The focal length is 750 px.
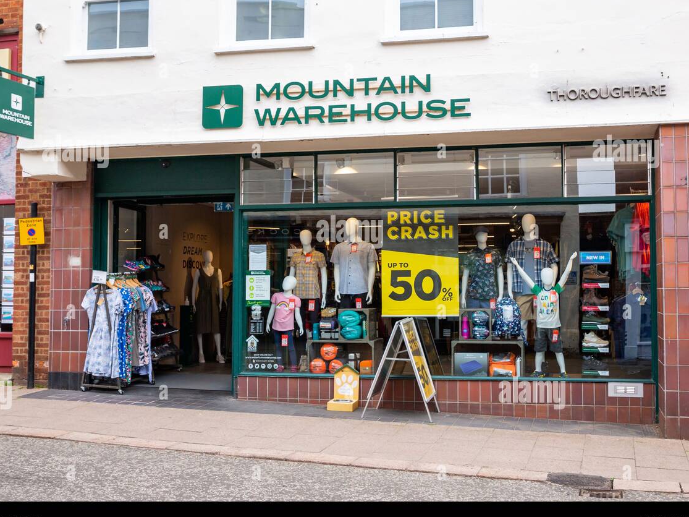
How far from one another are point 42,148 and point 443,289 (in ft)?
18.7

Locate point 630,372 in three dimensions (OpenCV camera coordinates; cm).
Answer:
(348, 139, 903)

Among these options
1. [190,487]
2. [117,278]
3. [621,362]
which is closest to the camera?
[190,487]

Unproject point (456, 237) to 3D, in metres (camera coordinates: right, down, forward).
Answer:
(1.45, -0.28, 9.63)

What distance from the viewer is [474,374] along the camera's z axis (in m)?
9.48

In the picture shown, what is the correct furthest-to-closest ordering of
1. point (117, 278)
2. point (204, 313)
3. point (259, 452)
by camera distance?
point (204, 313), point (117, 278), point (259, 452)

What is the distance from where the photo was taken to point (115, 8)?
34.0 ft

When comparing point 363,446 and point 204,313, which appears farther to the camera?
point 204,313

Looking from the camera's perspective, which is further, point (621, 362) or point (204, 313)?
point (204, 313)

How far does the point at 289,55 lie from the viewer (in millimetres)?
9529

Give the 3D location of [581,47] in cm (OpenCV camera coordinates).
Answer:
(279, -248, 874)

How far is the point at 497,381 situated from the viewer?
30.6 feet

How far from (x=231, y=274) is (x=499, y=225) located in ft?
23.1

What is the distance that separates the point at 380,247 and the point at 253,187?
193 cm

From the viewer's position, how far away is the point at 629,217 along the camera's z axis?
912 cm

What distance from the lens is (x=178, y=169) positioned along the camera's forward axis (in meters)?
10.4

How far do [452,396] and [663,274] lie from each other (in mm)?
2908

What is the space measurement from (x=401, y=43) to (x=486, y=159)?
180 centimetres

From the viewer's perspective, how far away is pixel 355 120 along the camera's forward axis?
9286 mm

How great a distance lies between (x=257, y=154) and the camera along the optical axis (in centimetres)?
1008

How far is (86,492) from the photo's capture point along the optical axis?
19.5ft

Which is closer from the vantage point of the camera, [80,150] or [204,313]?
[80,150]

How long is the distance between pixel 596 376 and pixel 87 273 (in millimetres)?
7067
